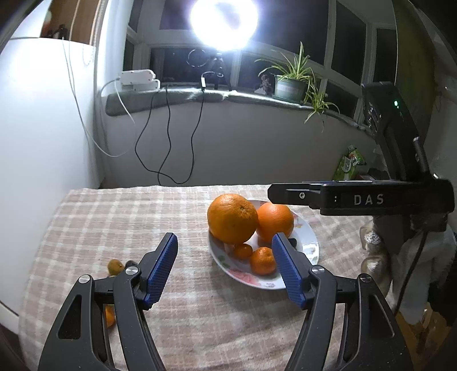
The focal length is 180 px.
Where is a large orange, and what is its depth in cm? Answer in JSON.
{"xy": [232, 217], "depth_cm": 22.1}
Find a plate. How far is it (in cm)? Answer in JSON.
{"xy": [238, 269], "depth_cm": 21.4}
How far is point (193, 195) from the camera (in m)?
0.366
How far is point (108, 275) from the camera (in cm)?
18.8
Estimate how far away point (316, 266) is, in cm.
7.5
